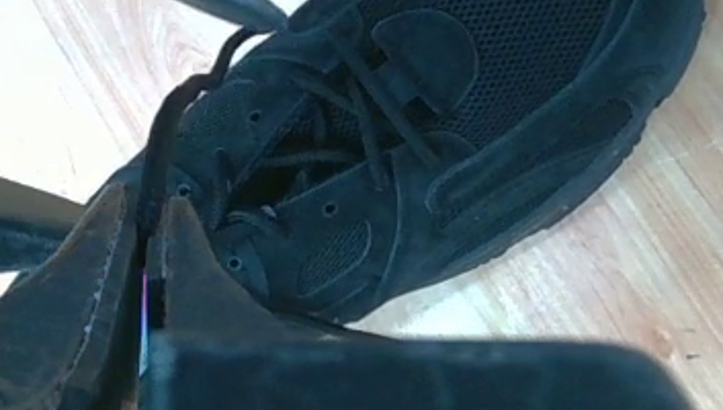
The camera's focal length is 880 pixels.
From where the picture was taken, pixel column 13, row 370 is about 3 in away.
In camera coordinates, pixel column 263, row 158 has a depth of 10 in.
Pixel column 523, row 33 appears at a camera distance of 9 in.
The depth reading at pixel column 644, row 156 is 12 in.
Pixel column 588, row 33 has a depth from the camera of 9 in.
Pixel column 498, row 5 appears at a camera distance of 9 in.
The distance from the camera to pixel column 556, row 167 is 10 in.
